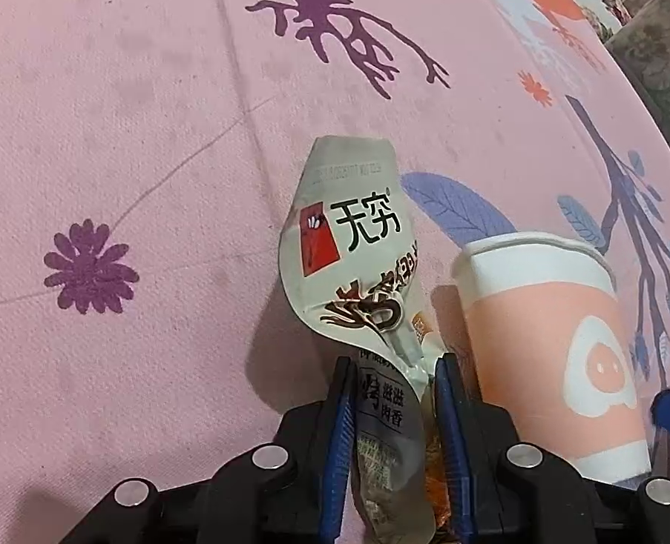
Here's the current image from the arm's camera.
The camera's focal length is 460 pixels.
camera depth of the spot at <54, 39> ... 127 millimetres
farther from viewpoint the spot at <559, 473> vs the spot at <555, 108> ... the spot at <555, 108>
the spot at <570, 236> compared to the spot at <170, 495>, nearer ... the spot at <170, 495>
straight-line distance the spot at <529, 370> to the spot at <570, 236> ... 131 millimetres
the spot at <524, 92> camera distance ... 272 millimetres
